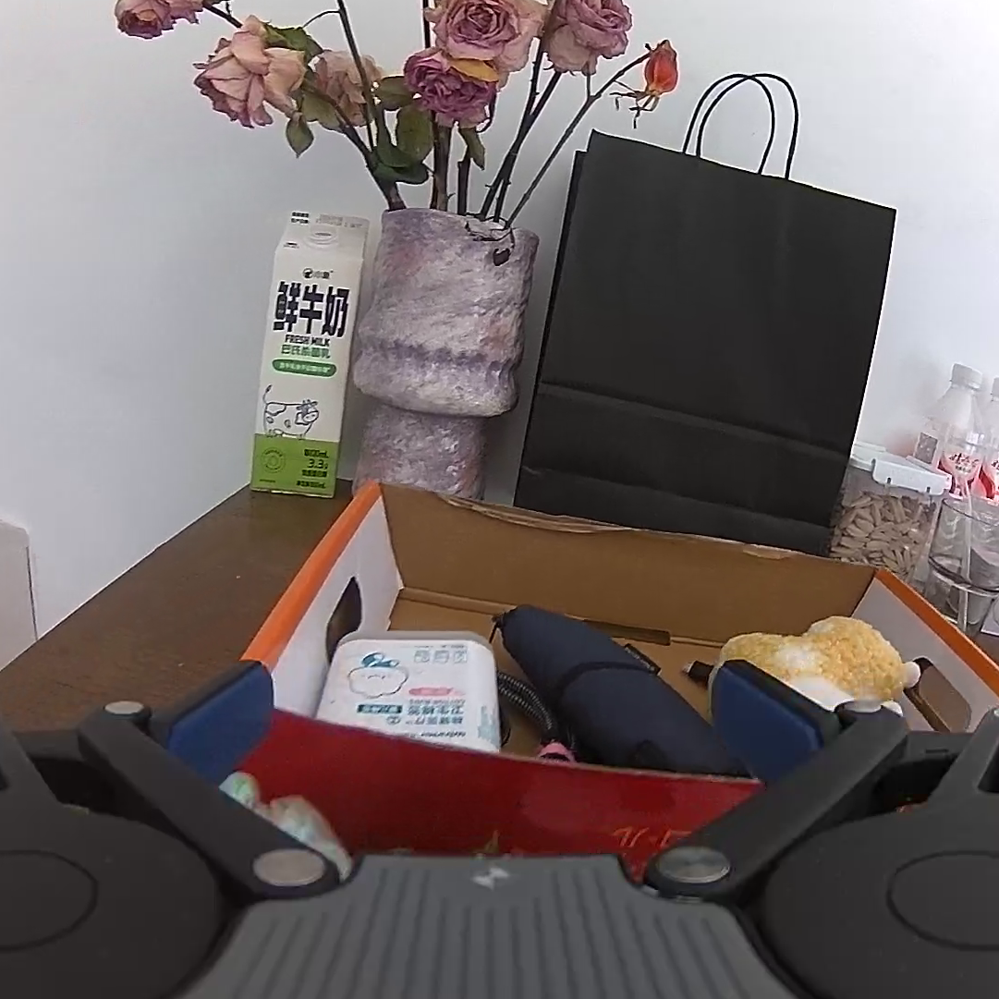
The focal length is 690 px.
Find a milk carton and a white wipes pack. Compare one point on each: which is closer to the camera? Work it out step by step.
Milk carton: at (306, 359), depth ≈ 52.6 cm
White wipes pack: at (421, 691), depth ≈ 22.9 cm
Comparison: 22.9 < 52.6
Closer: white wipes pack
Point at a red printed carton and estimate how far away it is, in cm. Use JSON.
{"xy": [528, 802], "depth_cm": 18.1}
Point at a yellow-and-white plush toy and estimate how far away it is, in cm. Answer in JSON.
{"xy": [823, 659], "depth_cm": 28.0}
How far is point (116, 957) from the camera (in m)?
0.04
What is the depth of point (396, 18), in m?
0.53
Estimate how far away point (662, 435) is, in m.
0.51
